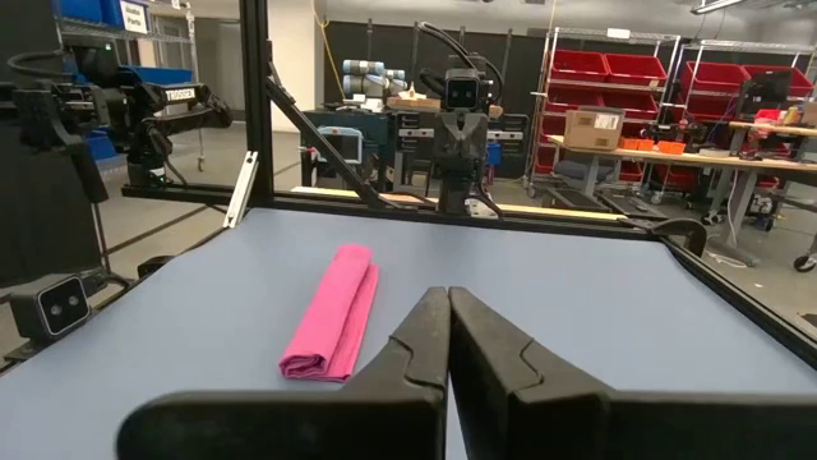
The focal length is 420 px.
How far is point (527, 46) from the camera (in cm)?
355.6
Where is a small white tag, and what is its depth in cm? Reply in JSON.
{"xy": [605, 120], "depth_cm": 234.2}
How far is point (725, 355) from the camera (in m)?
0.424
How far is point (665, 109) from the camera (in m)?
3.339
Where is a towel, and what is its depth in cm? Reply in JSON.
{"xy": [319, 358], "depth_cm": 35.1}
